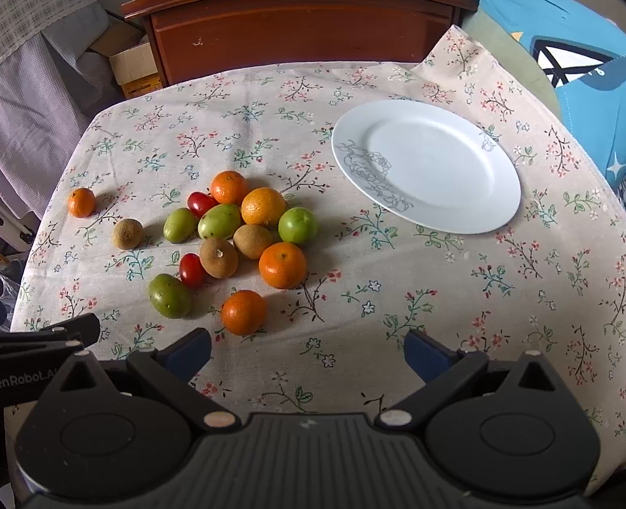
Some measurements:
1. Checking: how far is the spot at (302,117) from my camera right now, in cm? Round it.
Maybe 32 centimetres.
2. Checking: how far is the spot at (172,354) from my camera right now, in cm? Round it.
Maybe 9 centimetres.
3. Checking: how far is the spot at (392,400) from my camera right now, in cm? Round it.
Maybe 17 centimetres.
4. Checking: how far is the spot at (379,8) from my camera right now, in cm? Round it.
Maybe 30 centimetres.
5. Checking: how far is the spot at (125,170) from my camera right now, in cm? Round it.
Maybe 29 centimetres.
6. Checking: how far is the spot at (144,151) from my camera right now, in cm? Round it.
Maybe 30 centimetres.
